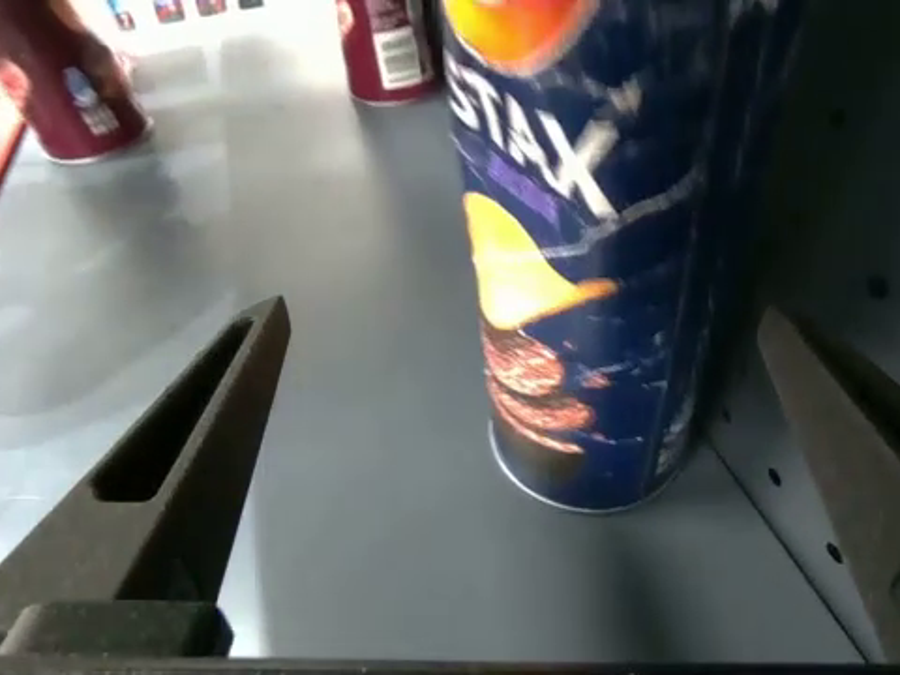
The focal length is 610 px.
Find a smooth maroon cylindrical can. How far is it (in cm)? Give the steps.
Location: (60, 74)
Edge pixels: (11, 95), (98, 40)
Span in pixels = √((98 − 11)² + (95 − 40)²) = 103 px
Physical span ≈ 5.8 cm
Depth = focal length × physical span ÷ span in pixels = 610 × 5.8 ÷ 103 = 34.3 cm
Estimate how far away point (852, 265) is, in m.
0.127
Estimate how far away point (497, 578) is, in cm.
18.7
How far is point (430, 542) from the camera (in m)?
0.197
